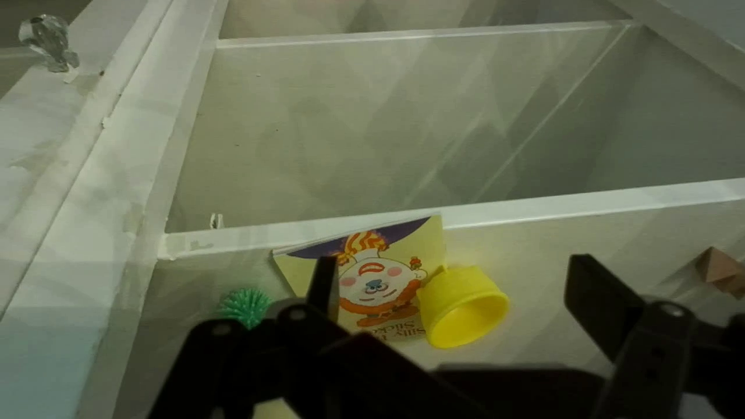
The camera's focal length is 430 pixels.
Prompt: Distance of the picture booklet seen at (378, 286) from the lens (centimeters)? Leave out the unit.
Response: 29.2

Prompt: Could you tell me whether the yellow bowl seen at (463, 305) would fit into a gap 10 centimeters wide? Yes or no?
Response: Yes.

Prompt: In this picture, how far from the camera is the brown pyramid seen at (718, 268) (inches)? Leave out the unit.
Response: 12.8

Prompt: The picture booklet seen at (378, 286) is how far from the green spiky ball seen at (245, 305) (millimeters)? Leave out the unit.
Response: 87

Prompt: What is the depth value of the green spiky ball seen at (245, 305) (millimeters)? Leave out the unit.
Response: 261

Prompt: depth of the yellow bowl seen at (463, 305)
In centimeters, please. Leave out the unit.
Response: 28.3

